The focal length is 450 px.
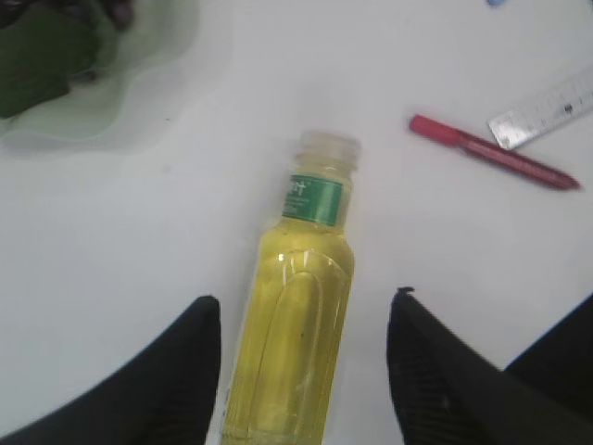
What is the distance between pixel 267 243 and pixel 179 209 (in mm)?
79

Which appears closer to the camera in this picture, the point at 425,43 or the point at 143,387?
the point at 143,387

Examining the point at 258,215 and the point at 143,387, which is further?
the point at 258,215

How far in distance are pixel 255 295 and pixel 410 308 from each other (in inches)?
6.88

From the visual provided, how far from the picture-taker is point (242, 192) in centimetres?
32.3

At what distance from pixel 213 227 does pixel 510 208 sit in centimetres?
21.4

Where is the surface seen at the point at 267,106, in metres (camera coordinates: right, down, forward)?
(-0.021, -0.072, 0.326)

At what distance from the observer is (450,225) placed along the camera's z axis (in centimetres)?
32.9

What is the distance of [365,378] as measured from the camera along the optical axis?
0.32 m

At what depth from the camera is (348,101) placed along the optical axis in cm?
32.9

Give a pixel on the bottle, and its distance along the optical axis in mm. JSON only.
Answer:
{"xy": [296, 324], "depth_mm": 267}

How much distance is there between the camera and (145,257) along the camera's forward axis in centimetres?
31.8

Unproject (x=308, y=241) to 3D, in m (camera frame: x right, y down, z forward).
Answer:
(0.007, 0.020, 0.272)

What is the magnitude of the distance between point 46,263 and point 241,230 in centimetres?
13.3

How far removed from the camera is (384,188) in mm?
328

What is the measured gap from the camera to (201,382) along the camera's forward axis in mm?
99

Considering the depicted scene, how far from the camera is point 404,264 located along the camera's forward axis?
32.7 cm

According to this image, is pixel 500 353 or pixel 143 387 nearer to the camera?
pixel 143 387
